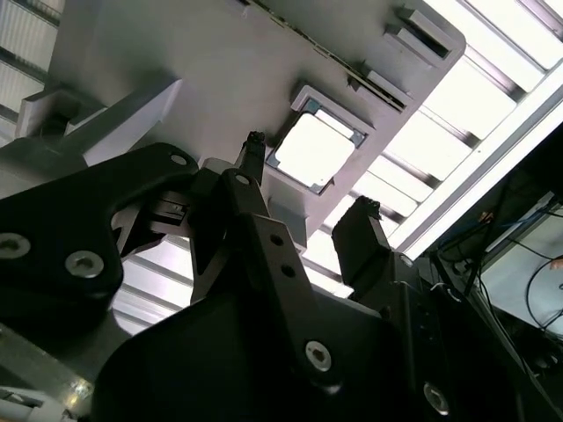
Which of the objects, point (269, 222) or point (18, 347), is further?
point (269, 222)

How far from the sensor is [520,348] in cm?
161.7

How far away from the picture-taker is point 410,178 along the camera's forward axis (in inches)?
10.60

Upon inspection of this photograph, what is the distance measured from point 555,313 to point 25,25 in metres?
1.775

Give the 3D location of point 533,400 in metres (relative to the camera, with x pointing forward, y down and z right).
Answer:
(0.080, 0.045, 0.059)

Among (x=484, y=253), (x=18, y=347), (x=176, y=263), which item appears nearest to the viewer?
(x=18, y=347)

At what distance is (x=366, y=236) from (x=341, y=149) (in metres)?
0.109

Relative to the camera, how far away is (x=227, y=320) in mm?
71

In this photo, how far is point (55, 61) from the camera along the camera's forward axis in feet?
0.726

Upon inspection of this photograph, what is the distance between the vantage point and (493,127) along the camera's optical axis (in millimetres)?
246

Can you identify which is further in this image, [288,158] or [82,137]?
[288,158]

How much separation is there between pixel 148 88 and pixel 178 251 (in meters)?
0.156

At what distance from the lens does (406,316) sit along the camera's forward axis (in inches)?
3.41

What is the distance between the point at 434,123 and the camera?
0.803 ft

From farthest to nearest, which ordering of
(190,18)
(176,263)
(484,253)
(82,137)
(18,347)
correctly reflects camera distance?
(484,253) > (176,263) > (190,18) > (82,137) > (18,347)

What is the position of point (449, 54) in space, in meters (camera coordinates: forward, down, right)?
(0.193, -0.087, 0.095)

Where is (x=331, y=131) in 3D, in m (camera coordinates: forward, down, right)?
(0.227, -0.051, 0.033)

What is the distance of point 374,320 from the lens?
8.8 centimetres

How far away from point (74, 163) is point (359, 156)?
7.30 inches

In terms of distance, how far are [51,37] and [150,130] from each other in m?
0.081

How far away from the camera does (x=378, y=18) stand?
0.204m

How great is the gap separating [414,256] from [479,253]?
36.34 inches
